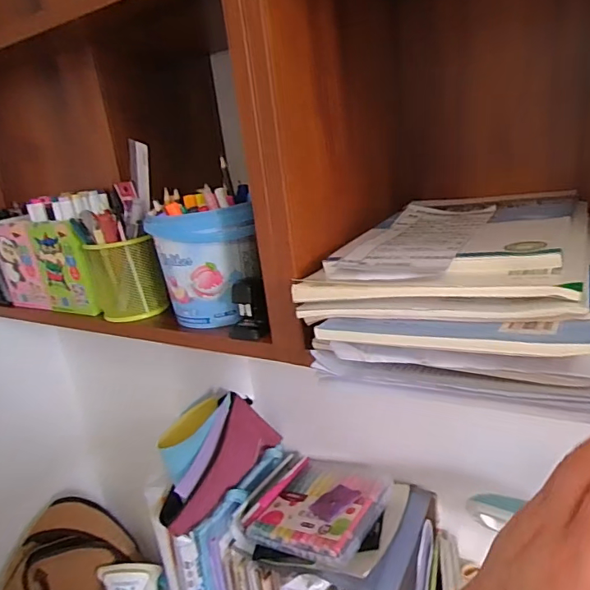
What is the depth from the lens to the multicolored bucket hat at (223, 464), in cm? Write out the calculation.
Edge pixels: (261, 417), (159, 519)
True size across the view ≈ 24.9 cm
Size in pixels = √((261 − 159)² + (519 − 417)²) = 144 px
Focal length ≈ 480 px
Depth = focal length × true size ÷ size in pixels = 480 × 24.9 ÷ 144 = 83.0 cm
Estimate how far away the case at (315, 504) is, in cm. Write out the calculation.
Edge pixels: (261, 494), (371, 528)
True size across the view ≈ 19.3 cm
Size in pixels = √((371 − 261)² + (528 − 494)²) = 115 px
Depth = focal length × true size ÷ size in pixels = 480 × 19.3 ÷ 115 = 80.6 cm
